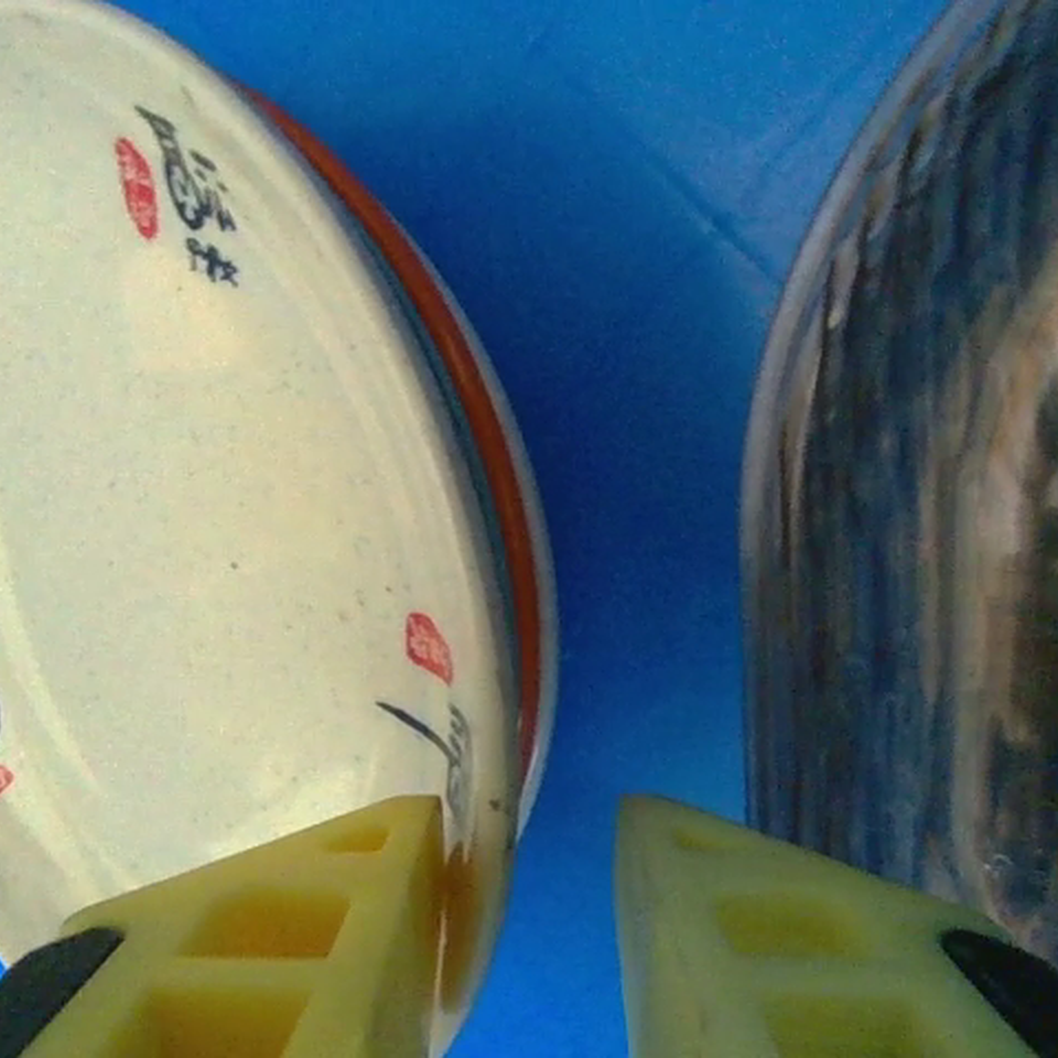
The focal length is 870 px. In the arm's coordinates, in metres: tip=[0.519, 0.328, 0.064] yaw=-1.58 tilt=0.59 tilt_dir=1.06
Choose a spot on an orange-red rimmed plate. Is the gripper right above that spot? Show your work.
Orange-red rimmed plate: at (486, 441)
Spot straight below the gripper: (530, 838)
Error right in the image ≈ -0.007 m
Error up in the image ≈ 0.042 m
Image right, in the arm's axes = (cos(yaw), sin(yaw)) = (cos(-1.58), sin(-1.58)) = (-0.009, -1.000)
Image up, in the arm's axes = (-sin(yaw), cos(yaw)) = (1.000, -0.009)
Move = error right × image right + error up × image up = -0.007 × (-0.009, -1.000) + 0.042 × (1.000, -0.009) = (0.042, 0.007) m
New position = tip + move = (0.519, 0.328) + (0.042, 0.007) = (0.561, 0.335) m
Distance to move = √(0.042² + 0.007²) = 0.043 m
Lined up (within 0.02 m)? 0.043 ≥ 0.02, so no
